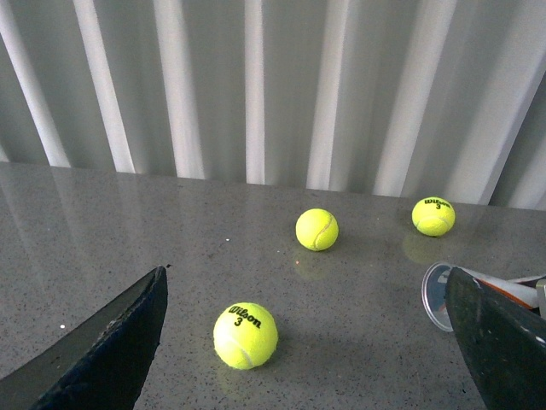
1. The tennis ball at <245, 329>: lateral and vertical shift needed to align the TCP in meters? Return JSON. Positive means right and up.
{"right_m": -0.036, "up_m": -0.205}
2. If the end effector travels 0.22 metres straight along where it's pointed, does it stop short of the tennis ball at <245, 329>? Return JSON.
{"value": false}
